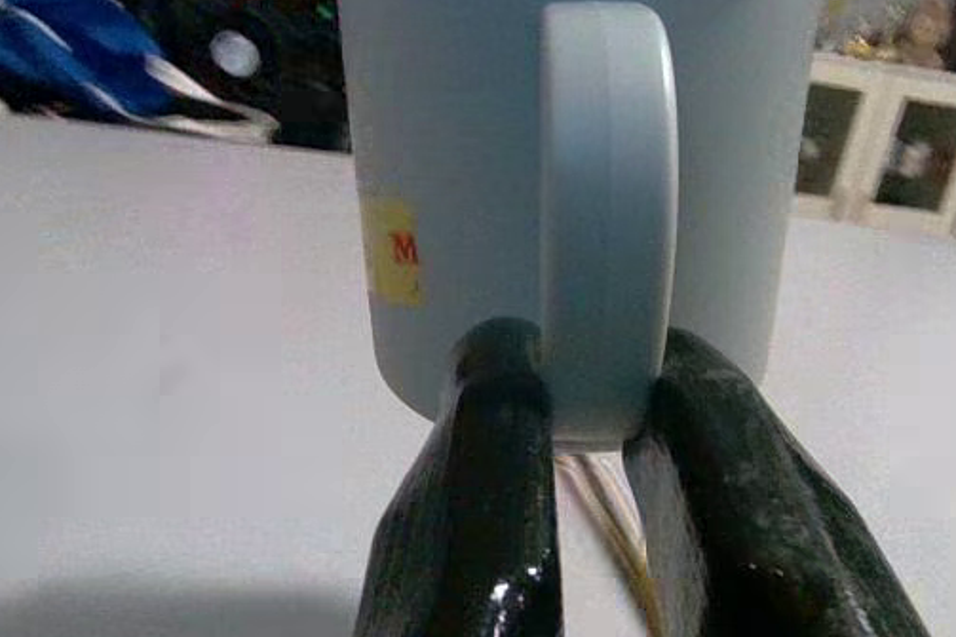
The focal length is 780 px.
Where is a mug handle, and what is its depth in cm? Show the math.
Pixel: (607, 61)
Edge pixels: (609, 2), (609, 447)
Size in the image = 447 - 2 = 445 px
Actual size ≈ 5.1 cm
Depth = focal length · actual size / size in the image = 780 · 5.1 / 445 = 8.9 cm
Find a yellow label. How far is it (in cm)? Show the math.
Pixel: (392, 246)
Edge pixels: (387, 199), (396, 303)
Size in the image = √((396 - 387)² + (303 - 199)²) = 104 px
Actual size ≈ 1.8 cm
Depth = focal length · actual size / size in the image = 780 · 1.8 / 104 = 13.5 cm
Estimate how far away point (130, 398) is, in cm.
29.3
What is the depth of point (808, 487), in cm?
6.9
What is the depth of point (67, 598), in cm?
20.4
